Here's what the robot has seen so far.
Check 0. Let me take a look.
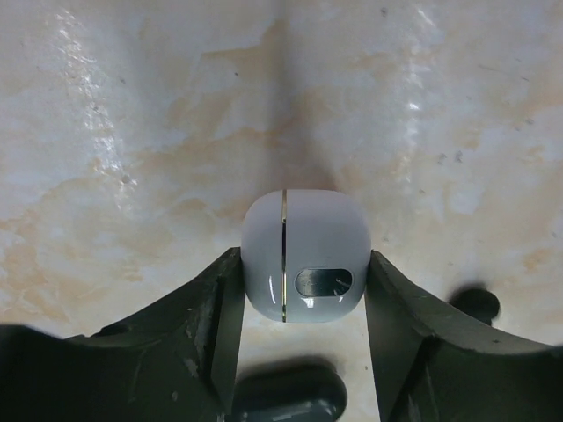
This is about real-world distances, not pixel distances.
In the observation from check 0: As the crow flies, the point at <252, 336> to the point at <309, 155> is 10.2 cm.
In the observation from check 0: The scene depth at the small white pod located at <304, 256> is 11.9 cm.
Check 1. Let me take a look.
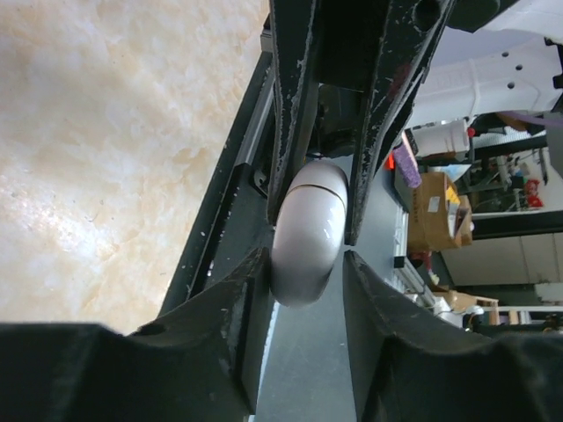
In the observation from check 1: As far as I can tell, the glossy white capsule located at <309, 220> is 12.0 cm from the camera.
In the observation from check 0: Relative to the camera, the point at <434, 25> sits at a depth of 11.8 cm.
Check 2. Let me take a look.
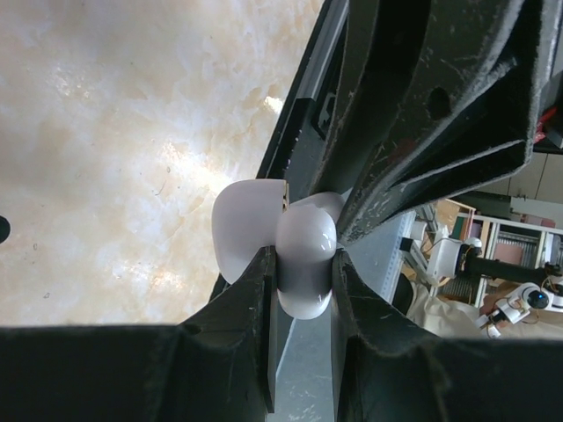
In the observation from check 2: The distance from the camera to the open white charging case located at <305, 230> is 13.0 cm.
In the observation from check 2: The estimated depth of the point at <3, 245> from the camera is 18.8 cm.
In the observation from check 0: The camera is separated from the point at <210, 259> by 16.6 cm.
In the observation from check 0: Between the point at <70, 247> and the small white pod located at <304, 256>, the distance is 10.2 cm.
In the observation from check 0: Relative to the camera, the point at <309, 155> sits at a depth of 14.1 cm.
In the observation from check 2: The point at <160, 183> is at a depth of 25.9 cm.
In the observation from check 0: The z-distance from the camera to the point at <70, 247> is 16.0 cm.
